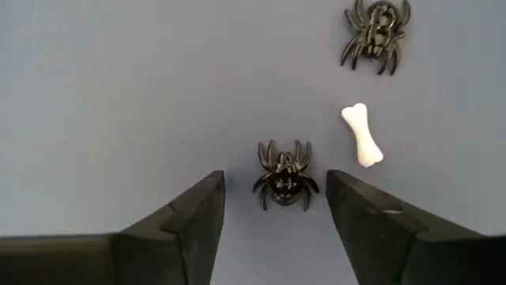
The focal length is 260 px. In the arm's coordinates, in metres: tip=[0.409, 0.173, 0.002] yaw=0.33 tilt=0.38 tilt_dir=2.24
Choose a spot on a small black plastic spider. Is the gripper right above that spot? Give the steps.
Small black plastic spider: at (285, 176)
Going straight down, the gripper lands at: (277, 185)
Gap right in the image ≈ 0.004 m
Gap up in the image ≈ 0.004 m
Image right, in the arm's axes = (cos(yaw), sin(yaw)) = (cos(0.33), sin(0.33)) = (0.946, 0.324)
Image up, in the arm's axes = (-sin(yaw), cos(yaw)) = (-0.324, 0.946)
Move = gap right · image right + gap up · image up = 0.004 · (0.946, 0.324) + 0.004 · (-0.324, 0.946) = (0.002, 0.005) m
New position = tip + move = (0.409, 0.173) + (0.002, 0.005) = (0.411, 0.178) m
Distance to move = √(0.002² + 0.005²) = 0.005 m
Lined up (within 0.02 m)? 0.005 < 0.02, so yes
